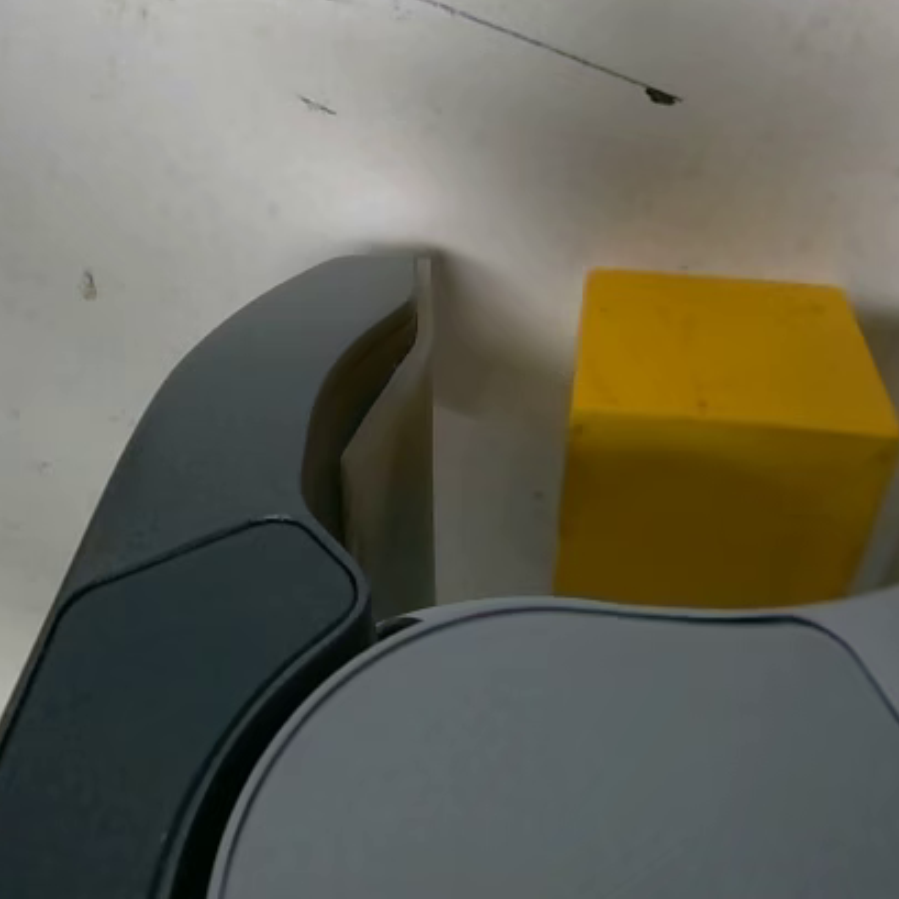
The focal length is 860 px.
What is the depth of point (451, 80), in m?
0.125
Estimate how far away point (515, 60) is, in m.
0.122
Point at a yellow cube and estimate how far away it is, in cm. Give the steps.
Position in the image: (730, 425)
Edges: (570, 430), (896, 460)
Apparent size = √((896 - 570)² + (460 - 430)²) = 327 px
Physical size ≈ 3.7 cm
Depth = focal length × physical size / apparent size = 860 × 3.7 / 327 = 9.7 cm
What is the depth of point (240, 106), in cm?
13.4
